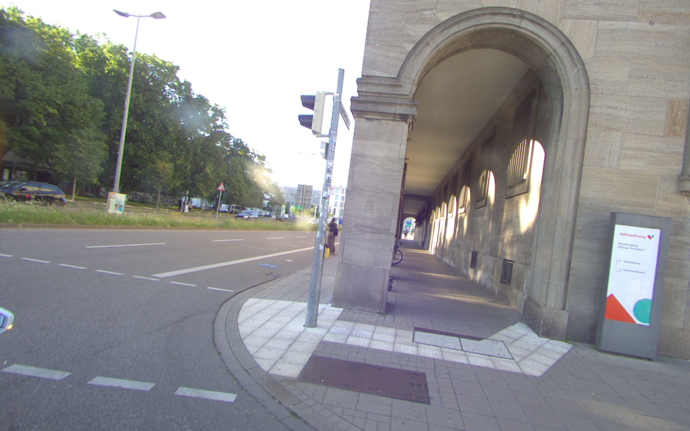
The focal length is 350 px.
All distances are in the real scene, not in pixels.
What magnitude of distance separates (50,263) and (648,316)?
33.0 feet

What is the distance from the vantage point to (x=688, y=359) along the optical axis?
5.15 meters

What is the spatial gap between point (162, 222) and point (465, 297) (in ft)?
47.8

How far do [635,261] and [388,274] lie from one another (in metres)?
3.51

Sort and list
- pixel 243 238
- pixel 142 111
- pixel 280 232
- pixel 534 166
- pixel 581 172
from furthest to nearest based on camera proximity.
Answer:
pixel 142 111 > pixel 280 232 > pixel 243 238 > pixel 534 166 > pixel 581 172

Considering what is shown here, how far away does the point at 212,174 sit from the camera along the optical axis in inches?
1986

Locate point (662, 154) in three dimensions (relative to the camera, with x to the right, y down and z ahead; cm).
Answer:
(472, -102, 530)

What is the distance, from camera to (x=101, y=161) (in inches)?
1447

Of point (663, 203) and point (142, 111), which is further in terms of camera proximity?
point (142, 111)

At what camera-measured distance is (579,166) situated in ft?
17.8

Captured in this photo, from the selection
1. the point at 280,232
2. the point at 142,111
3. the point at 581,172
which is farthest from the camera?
the point at 142,111

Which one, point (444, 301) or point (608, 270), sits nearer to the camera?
point (608, 270)

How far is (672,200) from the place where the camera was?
5.25 m

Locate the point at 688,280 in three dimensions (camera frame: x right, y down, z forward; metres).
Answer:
(5.02, 0.78, 5.20)

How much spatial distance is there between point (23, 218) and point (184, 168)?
38.8 meters

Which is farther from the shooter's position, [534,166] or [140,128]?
[140,128]

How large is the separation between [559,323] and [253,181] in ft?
231

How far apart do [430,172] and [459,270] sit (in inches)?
393

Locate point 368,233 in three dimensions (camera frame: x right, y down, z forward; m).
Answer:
(0.37, 0.14, 5.93)

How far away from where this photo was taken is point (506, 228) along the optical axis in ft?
28.1

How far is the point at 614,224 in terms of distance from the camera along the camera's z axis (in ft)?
16.7

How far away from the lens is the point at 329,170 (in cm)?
489

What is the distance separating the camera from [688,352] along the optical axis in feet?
16.9
